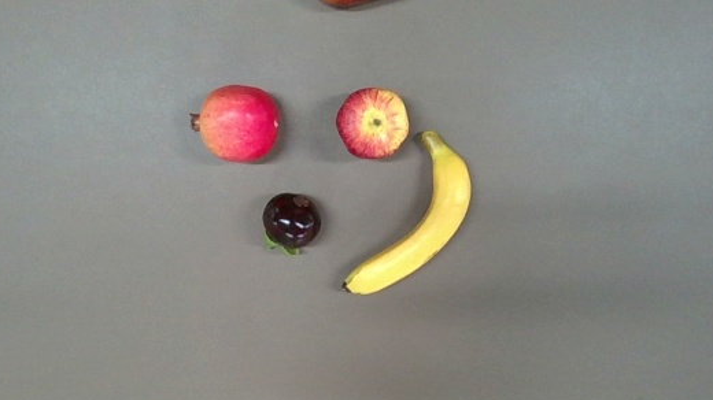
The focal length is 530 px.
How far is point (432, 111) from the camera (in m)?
0.56
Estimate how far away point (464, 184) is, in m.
0.55
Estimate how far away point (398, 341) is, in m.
0.63
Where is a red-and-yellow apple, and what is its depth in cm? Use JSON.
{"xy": [373, 115], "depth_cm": 50.5}
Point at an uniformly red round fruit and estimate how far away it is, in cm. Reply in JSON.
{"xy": [239, 119], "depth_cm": 50.5}
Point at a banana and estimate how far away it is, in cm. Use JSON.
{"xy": [416, 250], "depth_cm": 56.2}
